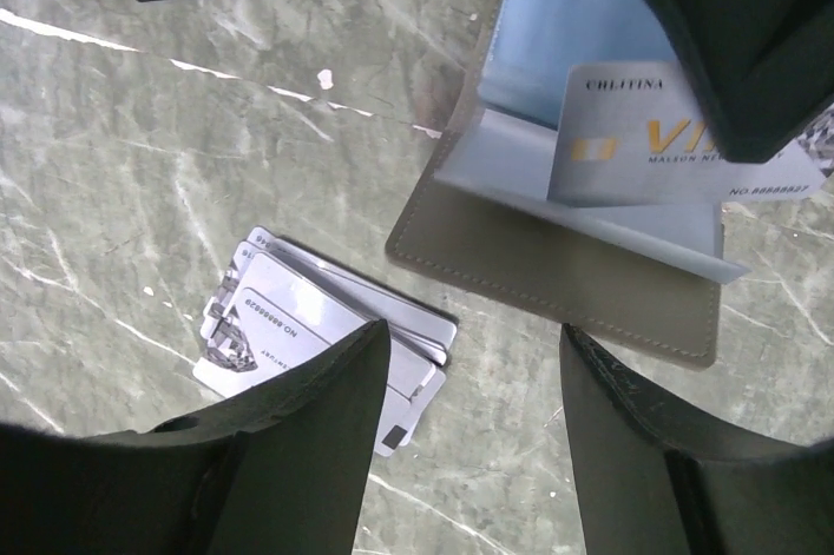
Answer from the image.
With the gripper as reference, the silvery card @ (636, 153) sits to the right.
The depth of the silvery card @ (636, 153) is 13.6 cm.
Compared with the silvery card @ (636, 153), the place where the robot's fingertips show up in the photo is lower.
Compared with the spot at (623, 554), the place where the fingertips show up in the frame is higher.
